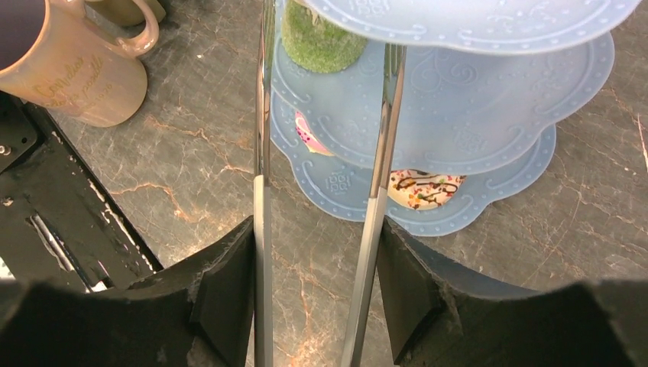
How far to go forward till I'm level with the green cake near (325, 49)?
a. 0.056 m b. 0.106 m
b. 0.106 m
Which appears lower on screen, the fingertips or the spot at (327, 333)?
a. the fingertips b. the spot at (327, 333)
b. the spot at (327, 333)
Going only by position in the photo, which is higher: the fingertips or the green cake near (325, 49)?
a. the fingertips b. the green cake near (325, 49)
b. the green cake near (325, 49)
